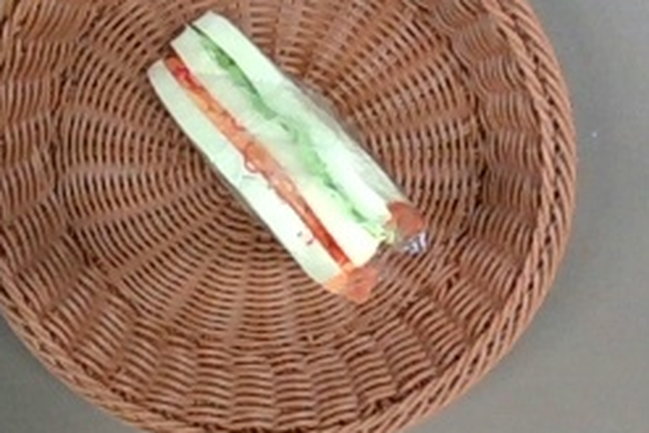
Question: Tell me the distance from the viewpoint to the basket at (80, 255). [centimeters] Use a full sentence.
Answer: In this image, the depth of the basket at (80, 255) is roughly 53.9 centimeters.

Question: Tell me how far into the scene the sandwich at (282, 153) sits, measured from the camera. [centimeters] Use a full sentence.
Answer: The camera sees the sandwich at (282, 153) at a depth of 43.8 centimeters.

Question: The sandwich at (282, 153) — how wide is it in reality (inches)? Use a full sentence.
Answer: The real-world width of the sandwich at (282, 153) is close to 2.1 inches.

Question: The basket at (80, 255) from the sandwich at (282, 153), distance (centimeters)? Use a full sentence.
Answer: A straight line from the basket at (80, 255) to the sandwich at (282, 153) would be 15.5 centimeters long.

